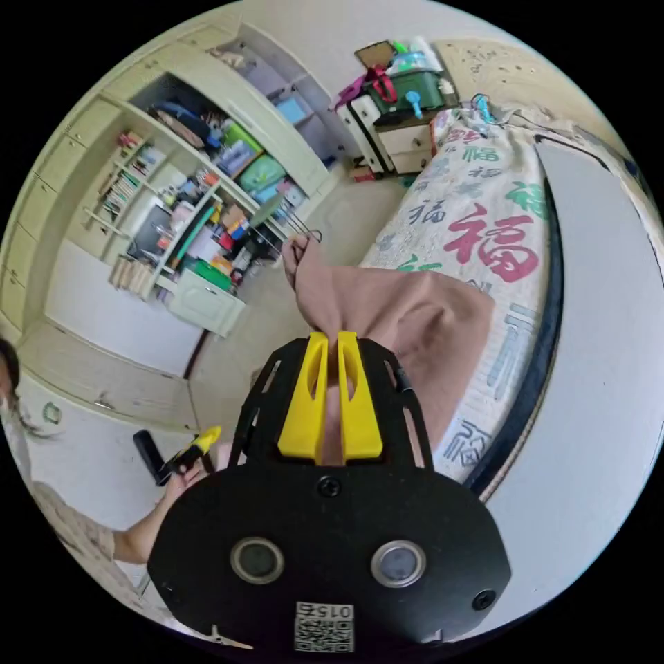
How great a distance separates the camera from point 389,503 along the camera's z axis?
0.041 metres

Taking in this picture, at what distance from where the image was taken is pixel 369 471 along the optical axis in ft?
0.162

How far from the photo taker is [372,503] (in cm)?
4.1

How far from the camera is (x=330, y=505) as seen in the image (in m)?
0.041

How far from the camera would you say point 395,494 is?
4.3cm

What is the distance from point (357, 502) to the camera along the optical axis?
1.65 inches
